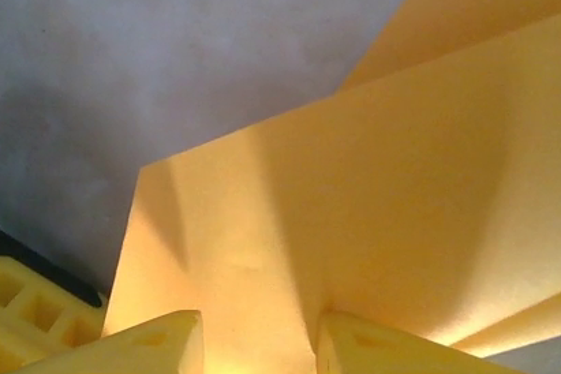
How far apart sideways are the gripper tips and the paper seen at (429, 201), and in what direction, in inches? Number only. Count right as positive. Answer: 1.0
